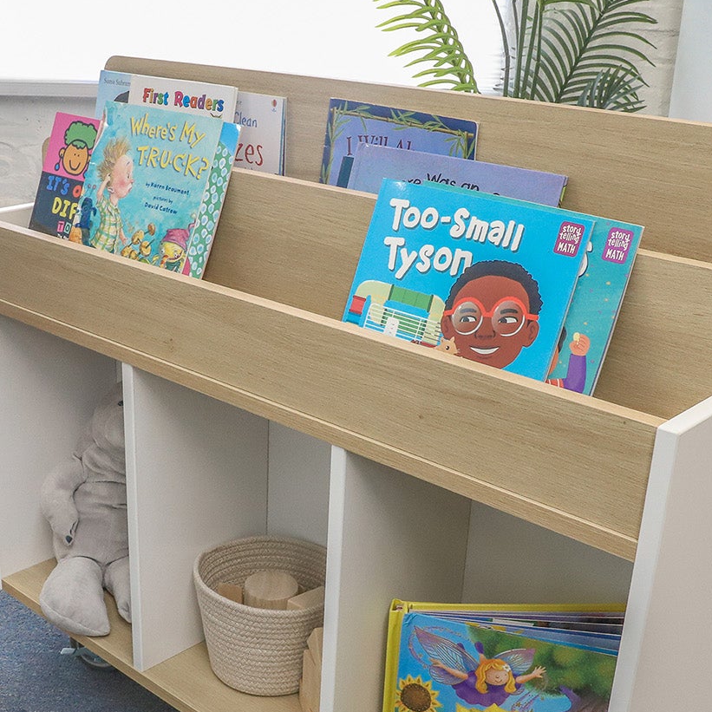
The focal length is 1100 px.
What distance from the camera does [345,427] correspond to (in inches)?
45.0

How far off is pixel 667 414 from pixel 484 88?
1927 mm

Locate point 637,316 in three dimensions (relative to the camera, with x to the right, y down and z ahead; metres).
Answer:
(0.26, -0.04, 1.04)

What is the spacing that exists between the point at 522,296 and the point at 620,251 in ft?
0.34

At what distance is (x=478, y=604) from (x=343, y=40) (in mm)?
1901

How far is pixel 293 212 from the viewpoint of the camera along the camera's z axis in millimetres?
1308

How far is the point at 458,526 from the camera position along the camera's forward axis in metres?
1.38

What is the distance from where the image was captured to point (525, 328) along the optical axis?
1084 mm

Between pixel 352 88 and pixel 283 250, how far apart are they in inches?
8.4

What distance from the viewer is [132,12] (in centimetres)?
276

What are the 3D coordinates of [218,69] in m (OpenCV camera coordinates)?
(-0.18, -0.38, 1.48)

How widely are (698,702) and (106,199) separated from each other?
3.14 ft

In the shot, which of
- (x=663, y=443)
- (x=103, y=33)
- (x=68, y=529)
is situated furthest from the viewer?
(x=103, y=33)

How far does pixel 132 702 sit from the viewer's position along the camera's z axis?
1.67 meters

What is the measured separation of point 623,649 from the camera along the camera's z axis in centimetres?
97

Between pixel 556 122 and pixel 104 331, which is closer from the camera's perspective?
pixel 556 122

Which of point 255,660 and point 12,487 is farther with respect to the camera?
point 12,487

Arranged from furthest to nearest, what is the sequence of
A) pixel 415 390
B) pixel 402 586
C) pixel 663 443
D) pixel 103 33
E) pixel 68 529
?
pixel 103 33 > pixel 68 529 > pixel 402 586 > pixel 415 390 > pixel 663 443

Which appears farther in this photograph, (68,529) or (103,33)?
(103,33)

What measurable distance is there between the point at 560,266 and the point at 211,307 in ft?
1.33

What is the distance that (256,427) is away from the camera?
157 centimetres

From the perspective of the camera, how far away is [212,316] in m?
1.26

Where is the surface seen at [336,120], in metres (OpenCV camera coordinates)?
(-0.03, -0.29, 1.38)
